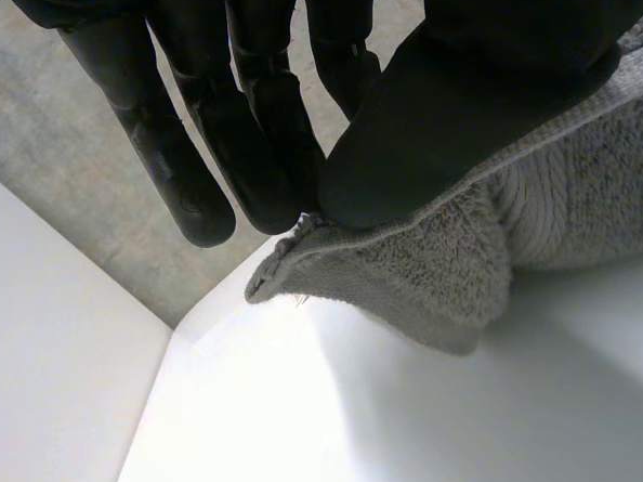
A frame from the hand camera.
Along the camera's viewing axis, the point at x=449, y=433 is 0.176 metres out.
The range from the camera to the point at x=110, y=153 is 0.572 metres.
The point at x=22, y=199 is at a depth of 0.569 metres.
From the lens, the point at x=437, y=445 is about 0.176 metres away.
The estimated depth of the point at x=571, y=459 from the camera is 0.138 metres.
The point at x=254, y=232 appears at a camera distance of 0.631 metres.
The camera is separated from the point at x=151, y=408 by 0.447 metres.
